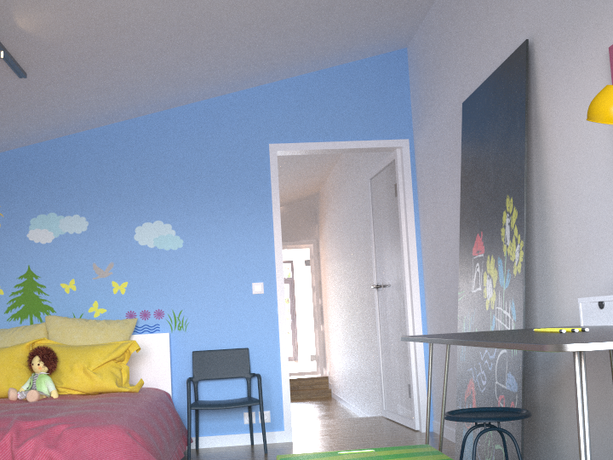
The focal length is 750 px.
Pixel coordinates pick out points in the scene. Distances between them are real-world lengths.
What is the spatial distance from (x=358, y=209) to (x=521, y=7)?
4755mm

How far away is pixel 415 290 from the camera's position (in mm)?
5449

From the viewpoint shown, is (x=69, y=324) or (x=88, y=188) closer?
(x=69, y=324)

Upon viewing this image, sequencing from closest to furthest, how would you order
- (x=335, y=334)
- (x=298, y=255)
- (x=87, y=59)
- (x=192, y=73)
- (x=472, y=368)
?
(x=472, y=368)
(x=87, y=59)
(x=192, y=73)
(x=335, y=334)
(x=298, y=255)

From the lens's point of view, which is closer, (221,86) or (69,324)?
(69,324)

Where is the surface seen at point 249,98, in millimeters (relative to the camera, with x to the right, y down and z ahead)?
(-413, -957, 5528)

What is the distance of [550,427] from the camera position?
333 cm

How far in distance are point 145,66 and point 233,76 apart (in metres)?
0.79

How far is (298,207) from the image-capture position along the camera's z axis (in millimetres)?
12080

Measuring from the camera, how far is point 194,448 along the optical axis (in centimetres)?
516

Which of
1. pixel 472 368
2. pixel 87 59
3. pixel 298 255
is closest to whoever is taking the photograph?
pixel 472 368

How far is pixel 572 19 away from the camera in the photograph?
9.82 ft

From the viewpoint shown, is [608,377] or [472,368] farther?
[472,368]

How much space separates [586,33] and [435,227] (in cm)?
234

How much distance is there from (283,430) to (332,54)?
2.66m

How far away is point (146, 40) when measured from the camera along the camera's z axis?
164 inches

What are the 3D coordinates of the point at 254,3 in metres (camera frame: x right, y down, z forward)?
(-0.28, -1.22, 4.11)

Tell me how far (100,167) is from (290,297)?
684cm

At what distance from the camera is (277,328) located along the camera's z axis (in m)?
5.33

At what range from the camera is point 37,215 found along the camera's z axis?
17.3ft

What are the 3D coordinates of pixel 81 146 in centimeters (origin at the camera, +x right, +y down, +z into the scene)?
(-160, -59, 537)

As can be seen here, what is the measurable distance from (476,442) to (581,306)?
0.61 meters

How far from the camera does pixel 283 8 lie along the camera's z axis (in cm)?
429
